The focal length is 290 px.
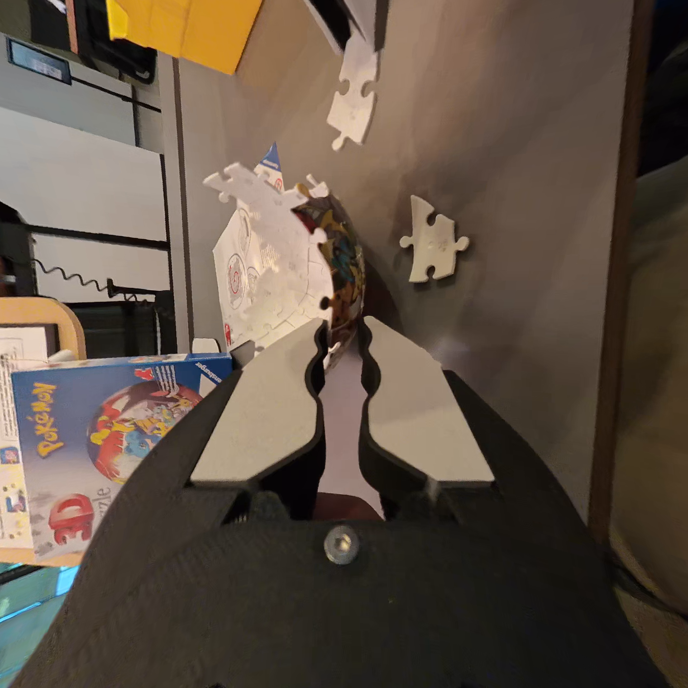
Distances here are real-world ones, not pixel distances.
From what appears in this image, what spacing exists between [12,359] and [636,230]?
56.3 centimetres

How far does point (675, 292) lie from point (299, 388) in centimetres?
13.6

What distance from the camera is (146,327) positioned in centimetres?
190.9

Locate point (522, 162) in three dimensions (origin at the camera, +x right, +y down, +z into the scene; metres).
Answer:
(0.066, -0.068, 0.107)

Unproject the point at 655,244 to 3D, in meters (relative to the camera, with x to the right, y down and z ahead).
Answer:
(0.113, -0.036, 0.105)

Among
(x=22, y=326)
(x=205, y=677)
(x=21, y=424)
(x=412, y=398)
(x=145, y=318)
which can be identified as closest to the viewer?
(x=205, y=677)

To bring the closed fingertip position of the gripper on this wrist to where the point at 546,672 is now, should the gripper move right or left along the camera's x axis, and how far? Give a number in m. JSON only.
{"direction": "right", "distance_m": 0.026}

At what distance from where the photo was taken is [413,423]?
0.248ft

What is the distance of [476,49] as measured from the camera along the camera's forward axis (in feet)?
0.383

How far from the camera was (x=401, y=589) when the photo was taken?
4.4cm

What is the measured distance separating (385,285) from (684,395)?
125 mm

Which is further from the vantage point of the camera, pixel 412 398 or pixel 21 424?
pixel 21 424

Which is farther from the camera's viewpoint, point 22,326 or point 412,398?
point 22,326

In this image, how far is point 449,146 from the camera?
12.8cm

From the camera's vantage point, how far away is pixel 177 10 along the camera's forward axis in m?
0.237

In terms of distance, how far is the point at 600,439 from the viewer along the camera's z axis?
0.097 m

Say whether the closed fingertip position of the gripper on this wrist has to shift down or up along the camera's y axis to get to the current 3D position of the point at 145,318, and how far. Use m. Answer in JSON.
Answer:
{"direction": "up", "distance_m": 0.156}

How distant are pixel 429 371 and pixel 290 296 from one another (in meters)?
0.109

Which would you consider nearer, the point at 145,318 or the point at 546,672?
the point at 546,672

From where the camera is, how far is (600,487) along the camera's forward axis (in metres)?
0.099

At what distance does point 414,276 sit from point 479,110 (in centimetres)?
7.0

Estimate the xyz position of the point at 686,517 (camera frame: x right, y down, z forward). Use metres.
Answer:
(0.114, 0.058, 0.096)

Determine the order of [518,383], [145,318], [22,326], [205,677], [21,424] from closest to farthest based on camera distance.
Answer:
[205,677], [518,383], [21,424], [22,326], [145,318]

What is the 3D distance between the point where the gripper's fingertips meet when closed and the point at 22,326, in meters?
0.426

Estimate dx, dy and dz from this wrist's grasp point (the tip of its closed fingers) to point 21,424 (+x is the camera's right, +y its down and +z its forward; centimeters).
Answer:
(-30.4, 8.6, 12.9)

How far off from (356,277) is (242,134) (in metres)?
0.284

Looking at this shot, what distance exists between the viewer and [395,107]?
15.0cm
